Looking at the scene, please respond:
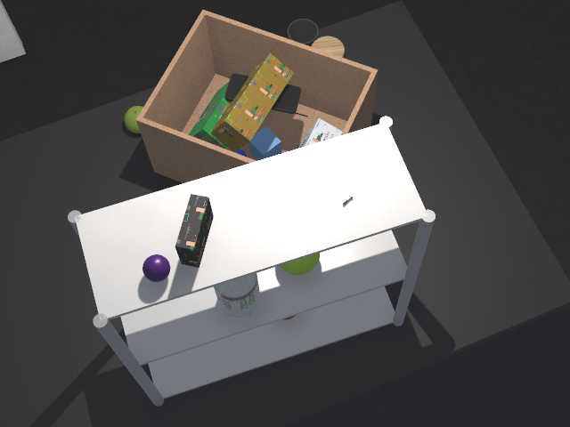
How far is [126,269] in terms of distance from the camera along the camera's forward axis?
123.8 cm

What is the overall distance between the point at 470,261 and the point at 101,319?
0.861 meters

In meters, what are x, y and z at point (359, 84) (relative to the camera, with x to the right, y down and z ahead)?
(0.157, -0.271, 1.772)

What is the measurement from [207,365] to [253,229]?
1.690 ft

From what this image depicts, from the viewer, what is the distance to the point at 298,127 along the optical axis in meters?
1.915

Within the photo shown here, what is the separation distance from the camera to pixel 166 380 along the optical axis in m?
1.668

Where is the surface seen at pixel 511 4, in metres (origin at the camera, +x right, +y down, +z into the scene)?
(0.789, -0.727, 2.931)

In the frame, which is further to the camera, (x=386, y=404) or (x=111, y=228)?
(x=386, y=404)

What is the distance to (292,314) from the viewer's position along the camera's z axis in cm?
145.9

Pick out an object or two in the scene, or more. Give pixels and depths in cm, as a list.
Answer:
- box (194, 230): 118.8 cm

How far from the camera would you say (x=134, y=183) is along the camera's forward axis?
6.133ft

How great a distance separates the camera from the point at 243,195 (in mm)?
1284

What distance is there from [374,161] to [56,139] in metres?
0.912

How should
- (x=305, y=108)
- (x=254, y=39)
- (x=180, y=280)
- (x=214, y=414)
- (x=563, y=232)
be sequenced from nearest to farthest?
(x=180, y=280) < (x=214, y=414) < (x=254, y=39) < (x=305, y=108) < (x=563, y=232)

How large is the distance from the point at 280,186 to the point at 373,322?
20.76 inches

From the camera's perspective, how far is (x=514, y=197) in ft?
5.992

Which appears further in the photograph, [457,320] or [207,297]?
[457,320]

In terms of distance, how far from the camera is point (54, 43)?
2.919 m
